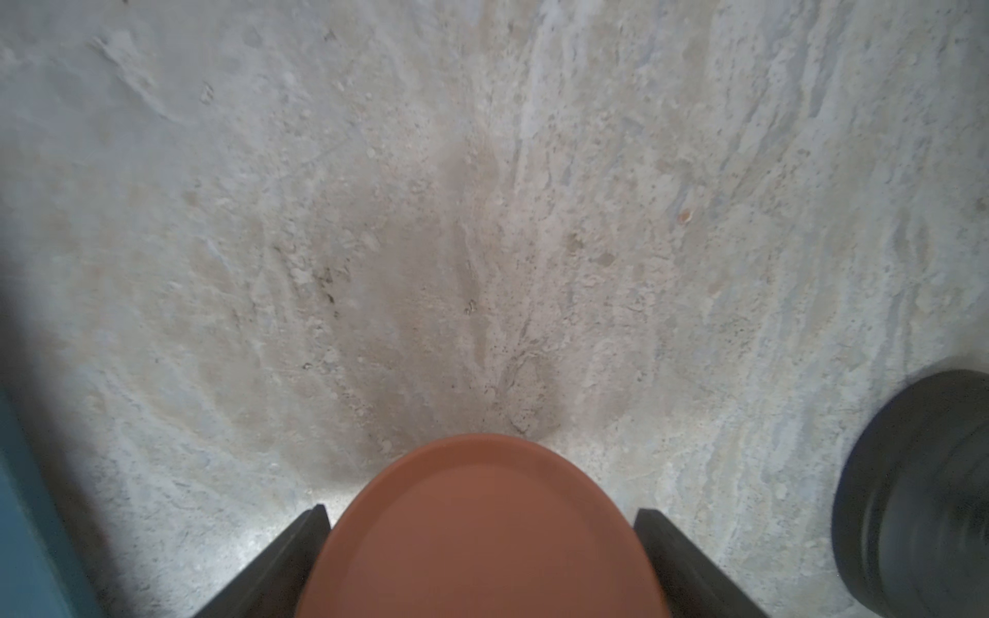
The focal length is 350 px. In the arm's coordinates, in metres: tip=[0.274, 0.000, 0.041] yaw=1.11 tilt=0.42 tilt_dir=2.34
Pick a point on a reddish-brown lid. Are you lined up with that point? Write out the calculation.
Reddish-brown lid: at (482, 534)
Where the gripper would land: (481, 525)
Offset right in the picture ≈ -0.002 m
Offset up in the picture ≈ 0.010 m (measured in the arm's xy plane; from this camera angle, the point appears below the landing spot)
Picture right, in the arm's axes = (cos(yaw), sin(yaw)) = (cos(1.11), sin(1.11)) = (0.445, 0.896)
Picture up, in the arm's axes = (-sin(yaw), cos(yaw)) = (-0.896, 0.445)
Move = offset right · picture right + offset up · picture up = -0.002 · (0.445, 0.896) + 0.010 · (-0.896, 0.445) = (-0.010, 0.003) m
Goal = tip + move = (0.274, 0.000) + (-0.010, 0.003) = (0.264, 0.003) m
Length of the move = √((-0.010)² + 0.003²) = 0.010 m
Lined up (within 0.02 m)? 0.010 < 0.02, so yes
